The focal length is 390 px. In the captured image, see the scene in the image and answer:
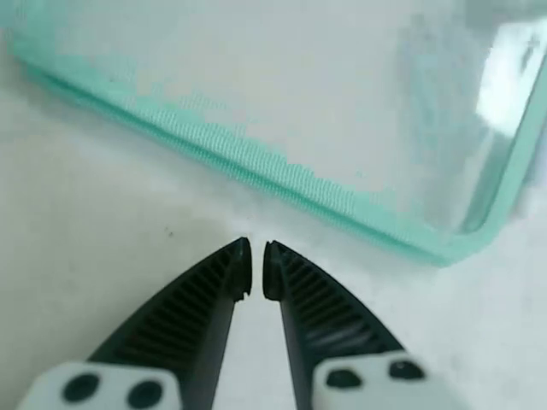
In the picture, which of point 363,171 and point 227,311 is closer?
point 227,311

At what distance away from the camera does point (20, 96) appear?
170mm

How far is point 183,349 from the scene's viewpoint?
0.286ft

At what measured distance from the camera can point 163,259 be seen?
16.6cm

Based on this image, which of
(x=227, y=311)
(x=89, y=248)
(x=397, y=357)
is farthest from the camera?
(x=89, y=248)

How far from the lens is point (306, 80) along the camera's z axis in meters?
0.196

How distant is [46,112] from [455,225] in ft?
0.644

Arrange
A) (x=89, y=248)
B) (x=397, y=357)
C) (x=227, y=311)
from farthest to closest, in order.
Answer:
(x=89, y=248) → (x=227, y=311) → (x=397, y=357)

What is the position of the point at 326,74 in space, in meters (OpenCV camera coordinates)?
(0.029, -0.063, 0.198)

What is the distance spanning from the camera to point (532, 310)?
0.186 metres

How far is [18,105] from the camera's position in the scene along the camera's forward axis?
6.65 inches

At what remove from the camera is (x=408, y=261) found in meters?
0.185

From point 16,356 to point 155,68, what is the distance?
0.439 ft

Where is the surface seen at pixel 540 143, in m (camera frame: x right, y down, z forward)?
(0.142, -0.029, 0.203)

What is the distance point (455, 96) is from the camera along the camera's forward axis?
0.207m

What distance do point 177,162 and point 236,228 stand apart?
40mm

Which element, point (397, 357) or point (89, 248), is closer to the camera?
point (397, 357)

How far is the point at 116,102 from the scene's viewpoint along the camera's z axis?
0.172 metres

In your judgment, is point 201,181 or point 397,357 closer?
point 397,357

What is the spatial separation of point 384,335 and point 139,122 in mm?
137

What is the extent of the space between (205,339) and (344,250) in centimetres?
10.5

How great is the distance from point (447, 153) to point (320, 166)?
0.068 m

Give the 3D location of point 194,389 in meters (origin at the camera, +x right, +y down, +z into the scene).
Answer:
(-0.015, 0.040, 0.081)
